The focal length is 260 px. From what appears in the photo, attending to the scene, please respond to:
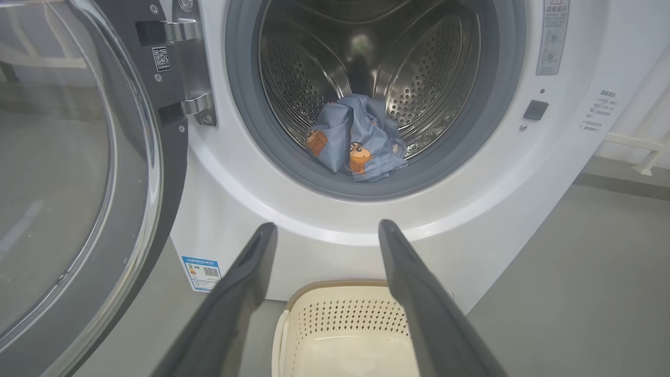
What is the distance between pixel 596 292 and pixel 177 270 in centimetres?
104.7

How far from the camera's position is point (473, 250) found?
1.336ft

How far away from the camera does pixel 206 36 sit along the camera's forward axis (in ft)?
0.856

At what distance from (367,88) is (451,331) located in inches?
24.44

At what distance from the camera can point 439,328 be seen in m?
0.060

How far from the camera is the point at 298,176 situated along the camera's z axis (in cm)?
35.9

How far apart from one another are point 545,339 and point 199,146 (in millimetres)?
752

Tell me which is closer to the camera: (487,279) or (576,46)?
(576,46)

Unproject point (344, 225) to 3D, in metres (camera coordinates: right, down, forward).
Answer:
(0.015, 0.067, 0.408)

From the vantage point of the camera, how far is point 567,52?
0.830 ft

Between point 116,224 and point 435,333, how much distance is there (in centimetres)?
25.5

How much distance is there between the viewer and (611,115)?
0.272 m

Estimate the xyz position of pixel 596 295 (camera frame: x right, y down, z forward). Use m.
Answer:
(0.679, 0.289, 0.627)

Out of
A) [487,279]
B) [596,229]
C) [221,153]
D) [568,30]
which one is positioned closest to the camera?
[568,30]

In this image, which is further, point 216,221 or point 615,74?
point 216,221

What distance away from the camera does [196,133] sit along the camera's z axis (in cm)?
31.7

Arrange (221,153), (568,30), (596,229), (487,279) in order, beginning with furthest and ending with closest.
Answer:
1. (596,229)
2. (487,279)
3. (221,153)
4. (568,30)

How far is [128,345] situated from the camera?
0.438 m

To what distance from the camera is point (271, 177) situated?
364 millimetres

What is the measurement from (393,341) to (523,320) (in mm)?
309

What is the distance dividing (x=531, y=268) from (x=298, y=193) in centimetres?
70.1

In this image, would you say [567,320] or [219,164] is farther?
[567,320]

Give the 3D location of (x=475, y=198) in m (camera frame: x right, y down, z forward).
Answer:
(0.199, 0.021, 0.360)
